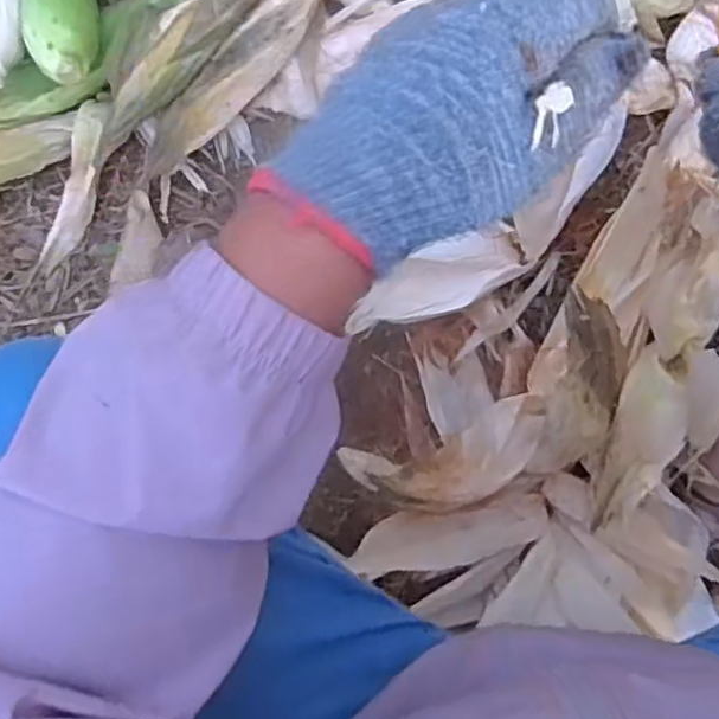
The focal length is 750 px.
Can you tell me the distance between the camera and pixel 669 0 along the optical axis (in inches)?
29.82

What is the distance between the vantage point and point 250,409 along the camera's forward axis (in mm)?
247

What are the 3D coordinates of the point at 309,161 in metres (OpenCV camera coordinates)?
(-0.017, -0.067, 0.243)

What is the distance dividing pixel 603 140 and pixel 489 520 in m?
0.38

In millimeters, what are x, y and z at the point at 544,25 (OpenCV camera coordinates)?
(64, -115, 240)

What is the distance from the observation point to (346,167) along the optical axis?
23.8cm

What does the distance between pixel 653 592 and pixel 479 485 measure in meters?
0.21

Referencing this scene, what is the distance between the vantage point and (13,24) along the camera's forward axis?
675 millimetres

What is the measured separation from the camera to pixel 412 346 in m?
0.77

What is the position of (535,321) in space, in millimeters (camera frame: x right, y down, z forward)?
(186, -45, 794)

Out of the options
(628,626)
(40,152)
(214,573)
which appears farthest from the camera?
(40,152)

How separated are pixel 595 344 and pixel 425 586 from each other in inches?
11.10

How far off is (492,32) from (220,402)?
15.0 cm

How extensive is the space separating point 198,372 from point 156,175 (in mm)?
597

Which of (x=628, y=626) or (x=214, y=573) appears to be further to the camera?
(x=628, y=626)

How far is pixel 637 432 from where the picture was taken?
701mm

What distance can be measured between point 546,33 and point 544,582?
56.5cm

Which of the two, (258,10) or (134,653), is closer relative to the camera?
(134,653)

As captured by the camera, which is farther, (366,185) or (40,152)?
(40,152)

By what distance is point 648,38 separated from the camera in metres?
0.77

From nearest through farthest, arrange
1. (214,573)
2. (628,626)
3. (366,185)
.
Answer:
(366,185)
(214,573)
(628,626)

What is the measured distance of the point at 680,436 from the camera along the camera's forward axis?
69.8cm

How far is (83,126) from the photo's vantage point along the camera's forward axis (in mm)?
756
